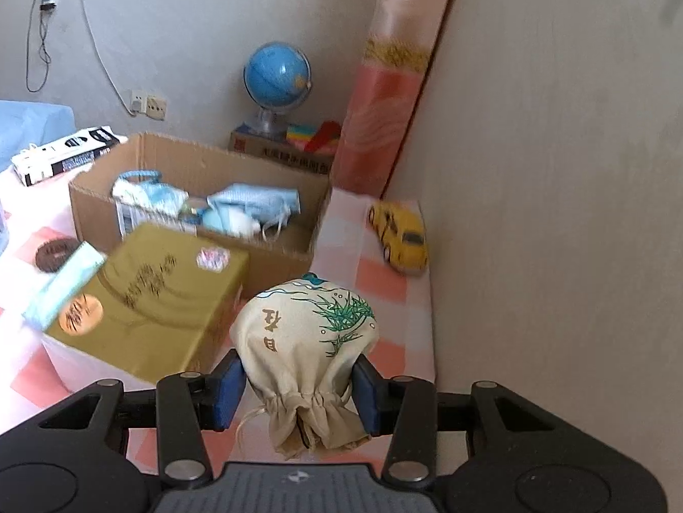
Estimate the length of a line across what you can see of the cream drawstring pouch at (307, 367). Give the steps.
Actual size ≈ 4.3 cm
Endpoints: (252, 385), (370, 348)
Size in the image = √((370 − 252)² + (385 − 348)²) = 124 px
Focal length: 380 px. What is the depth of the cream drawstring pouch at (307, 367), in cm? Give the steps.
Distance from the camera = focal length × actual size ÷ size in the image = 380 × 4.3 ÷ 124 = 13.2 cm
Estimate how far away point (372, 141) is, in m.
0.840
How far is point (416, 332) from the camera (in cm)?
33.8
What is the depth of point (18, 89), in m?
1.275
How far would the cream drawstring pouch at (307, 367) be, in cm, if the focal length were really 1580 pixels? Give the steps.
Distance from the camera = focal length × actual size ÷ size in the image = 1580 × 4.3 ÷ 124 = 54.8 cm
